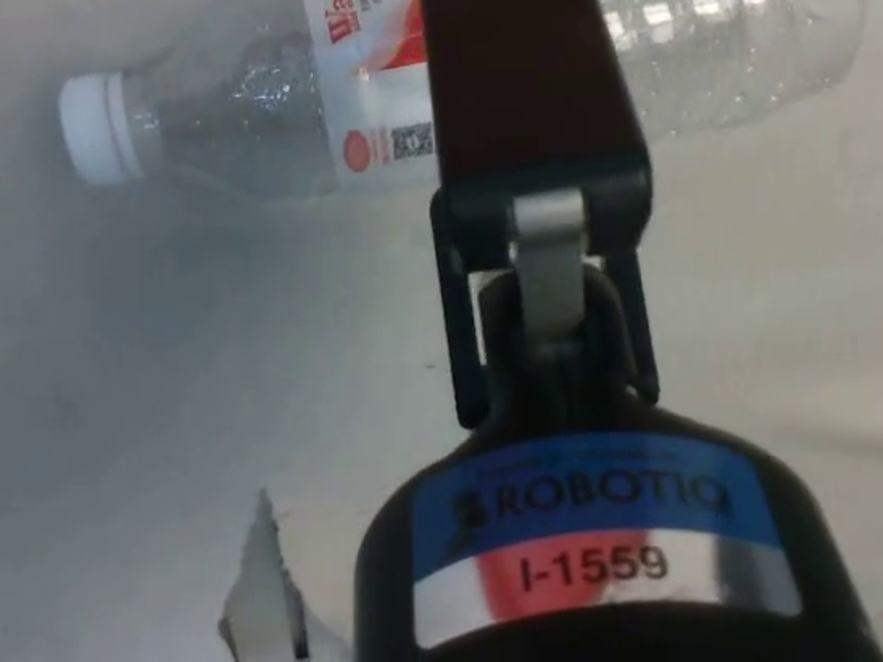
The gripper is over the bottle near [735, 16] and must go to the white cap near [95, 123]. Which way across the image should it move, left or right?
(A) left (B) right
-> A
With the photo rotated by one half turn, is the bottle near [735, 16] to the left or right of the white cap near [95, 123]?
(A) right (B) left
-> B
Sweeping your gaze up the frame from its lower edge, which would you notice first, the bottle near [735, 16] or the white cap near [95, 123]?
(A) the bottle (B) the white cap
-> B
